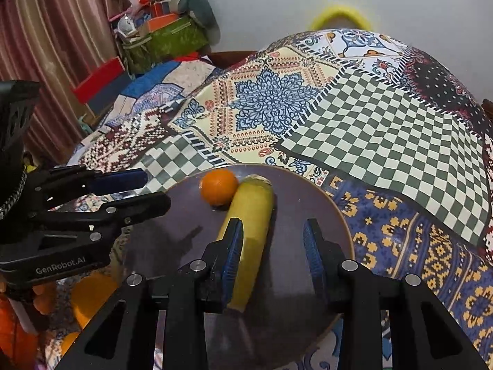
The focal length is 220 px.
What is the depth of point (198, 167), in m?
0.24
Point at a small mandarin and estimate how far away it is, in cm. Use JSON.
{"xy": [218, 185], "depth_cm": 18.7}
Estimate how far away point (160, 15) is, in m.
1.02
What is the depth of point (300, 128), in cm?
26.4
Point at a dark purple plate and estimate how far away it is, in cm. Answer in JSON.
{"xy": [284, 320], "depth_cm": 12.1}
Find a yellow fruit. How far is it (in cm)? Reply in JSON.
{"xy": [251, 205], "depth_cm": 16.8}
